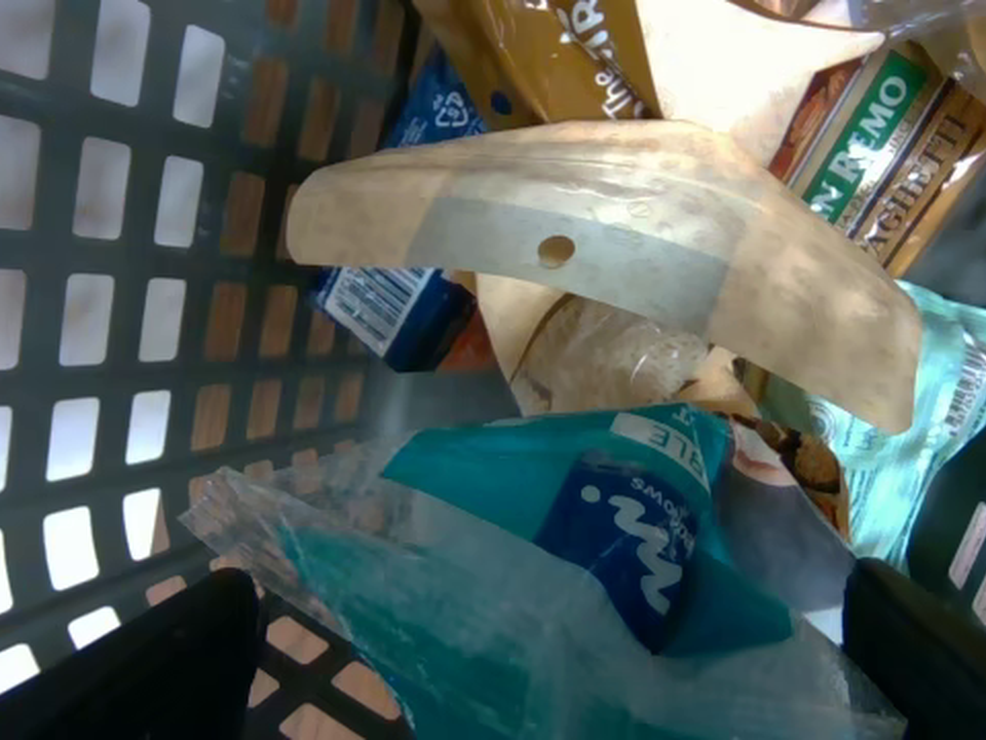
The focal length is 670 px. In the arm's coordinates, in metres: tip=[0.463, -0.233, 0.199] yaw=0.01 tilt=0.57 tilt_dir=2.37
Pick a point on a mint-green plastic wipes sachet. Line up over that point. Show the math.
Mint-green plastic wipes sachet: pixel (978, 342)
Where the gripper would land: (513, 607)
Offset right in the image ≈ 0.080 m
Offset up in the image ≈ 0.037 m
Image right, in the arm's axes = (cos(yaw), sin(yaw)) = (cos(0.01), sin(0.01)) = (1.000, 0.010)
Image up, in the arm's axes = (-sin(yaw), cos(yaw)) = (-0.010, 1.000)
Move = offset right * image right + offset up * image up = 0.080 * (1.000, 0.010) + 0.037 * (-0.010, 1.000) = (0.080, 0.038) m
Goal = tip + move = (0.463, -0.233) + (0.080, 0.038) = (0.543, -0.195) m
Length of the move = sqrt(0.080^2 + 0.038^2) = 0.089 m
Lined up before the move (within 0.02 m)? 0.089 >= 0.02, so no
